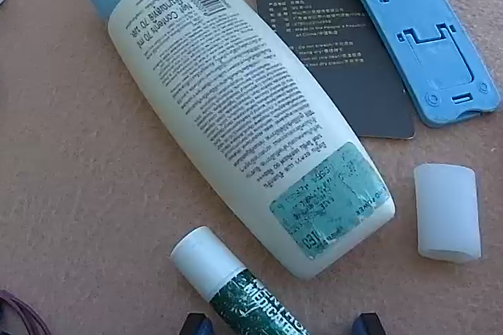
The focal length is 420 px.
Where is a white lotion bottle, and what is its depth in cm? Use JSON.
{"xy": [239, 114], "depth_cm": 11.4}
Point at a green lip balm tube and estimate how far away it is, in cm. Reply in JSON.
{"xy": [279, 330], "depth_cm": 11.2}
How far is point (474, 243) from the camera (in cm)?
11.9
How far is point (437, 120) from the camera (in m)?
0.135
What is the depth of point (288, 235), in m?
0.114
